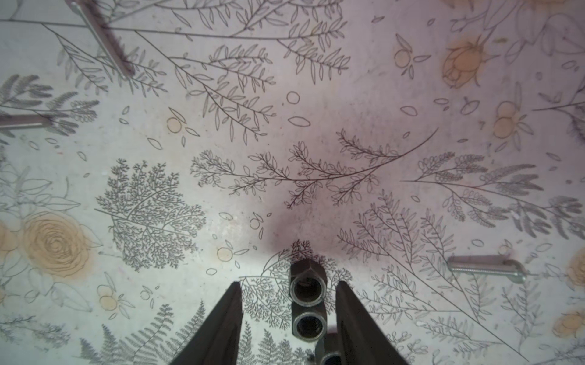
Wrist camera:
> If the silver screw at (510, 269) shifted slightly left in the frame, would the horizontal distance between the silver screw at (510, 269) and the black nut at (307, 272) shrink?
yes
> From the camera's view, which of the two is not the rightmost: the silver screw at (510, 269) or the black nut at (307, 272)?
the black nut
